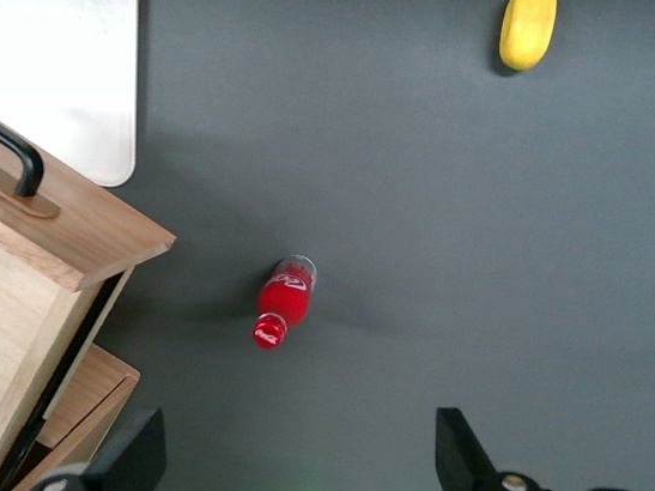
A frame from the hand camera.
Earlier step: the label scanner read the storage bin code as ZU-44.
Question: is the bottle seen at <284, 301> more distant from the lens than point <240, 344>
Answer: no

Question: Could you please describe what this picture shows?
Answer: A small red bottle lies on a grey surface, with a wooden cabinet with a black handle and a white panel to the left, a yellow oblong object at the top right, and dark gripper fingers at the bottom edge.

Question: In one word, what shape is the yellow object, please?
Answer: Oblong

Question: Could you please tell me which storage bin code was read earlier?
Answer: ZU-44

Question: What is the depth value of point <393, 244> (inches)? Number only.
Answer: 22.9

